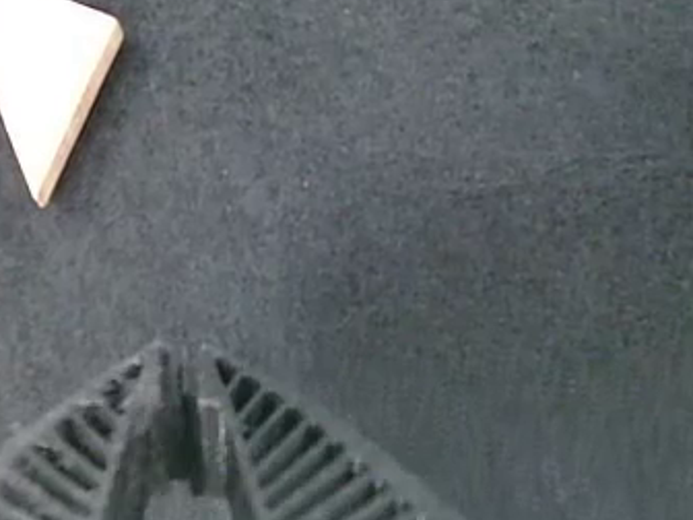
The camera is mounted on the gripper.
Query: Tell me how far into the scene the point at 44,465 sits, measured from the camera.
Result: Depth: 10.0 cm.
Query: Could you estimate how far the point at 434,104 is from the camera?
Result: Depth: 16.8 cm.
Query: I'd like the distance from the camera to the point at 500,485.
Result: Estimated at 16.0 cm.
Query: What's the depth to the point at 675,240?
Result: Somewhere near 16.6 cm.
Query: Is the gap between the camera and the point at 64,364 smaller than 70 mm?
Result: No.
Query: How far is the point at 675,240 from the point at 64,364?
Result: It comes to 10.9 cm.
